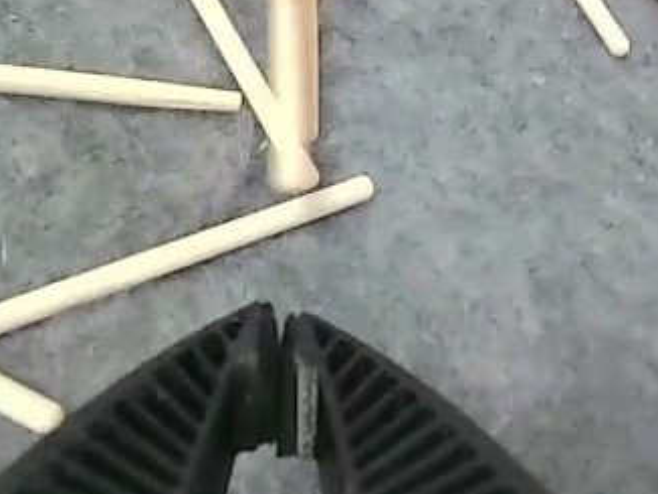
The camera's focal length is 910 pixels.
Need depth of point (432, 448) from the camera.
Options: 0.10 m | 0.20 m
0.10 m
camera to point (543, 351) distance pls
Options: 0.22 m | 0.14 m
0.22 m
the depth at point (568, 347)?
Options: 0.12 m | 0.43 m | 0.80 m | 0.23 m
0.23 m
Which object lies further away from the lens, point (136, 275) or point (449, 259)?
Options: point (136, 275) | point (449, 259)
point (449, 259)
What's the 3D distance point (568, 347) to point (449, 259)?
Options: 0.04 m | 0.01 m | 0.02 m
0.04 m
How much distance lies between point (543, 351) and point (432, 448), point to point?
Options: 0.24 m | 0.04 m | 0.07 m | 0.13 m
0.13 m
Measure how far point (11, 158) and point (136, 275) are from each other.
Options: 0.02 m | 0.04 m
0.04 m
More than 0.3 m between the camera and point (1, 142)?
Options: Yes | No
No
